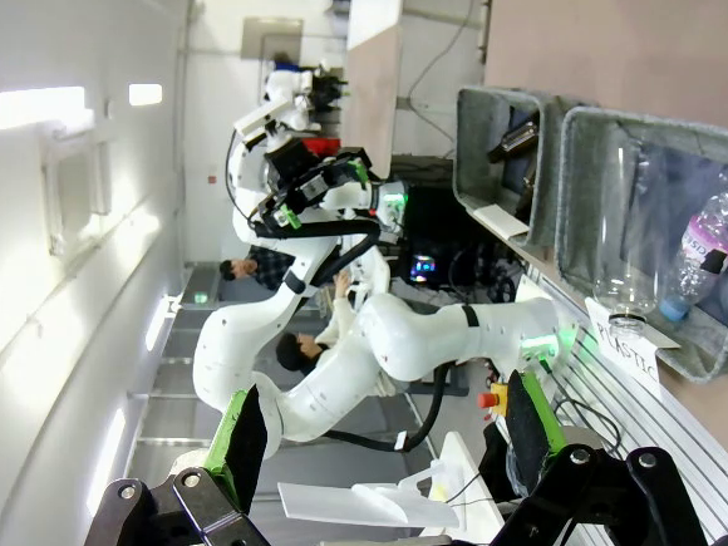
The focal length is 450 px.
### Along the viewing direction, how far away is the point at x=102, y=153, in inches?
~116.5 in

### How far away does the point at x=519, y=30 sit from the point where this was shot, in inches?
~29.9 in

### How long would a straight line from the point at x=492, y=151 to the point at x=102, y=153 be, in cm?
~315.7 cm

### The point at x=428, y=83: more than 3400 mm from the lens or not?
no

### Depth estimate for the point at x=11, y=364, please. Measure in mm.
~1712 mm

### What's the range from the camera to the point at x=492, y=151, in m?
~0.781 m

